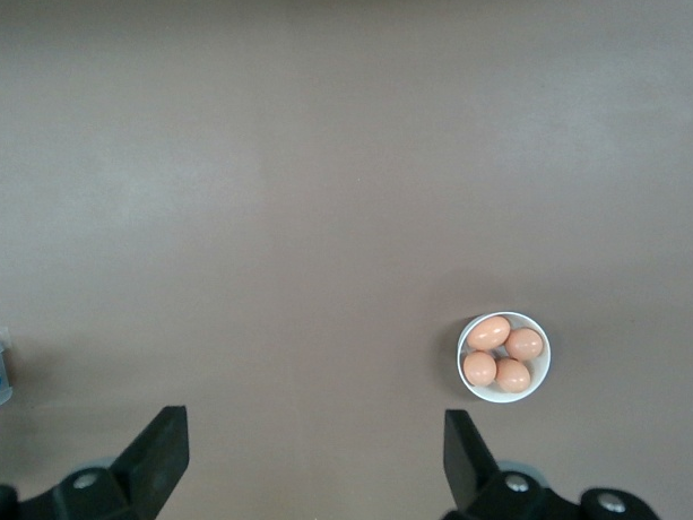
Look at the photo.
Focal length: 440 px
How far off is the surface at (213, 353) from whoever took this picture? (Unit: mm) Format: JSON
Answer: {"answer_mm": 595}
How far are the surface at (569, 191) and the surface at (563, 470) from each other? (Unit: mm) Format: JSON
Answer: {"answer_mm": 386}
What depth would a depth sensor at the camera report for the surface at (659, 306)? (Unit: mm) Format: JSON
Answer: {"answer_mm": 582}
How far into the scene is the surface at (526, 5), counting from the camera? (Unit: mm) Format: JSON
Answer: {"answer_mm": 543}
